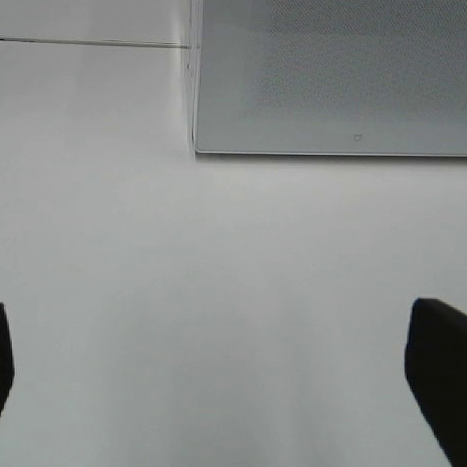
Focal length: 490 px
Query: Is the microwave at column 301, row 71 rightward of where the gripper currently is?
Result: Yes.
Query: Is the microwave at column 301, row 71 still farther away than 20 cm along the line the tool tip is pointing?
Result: Yes.
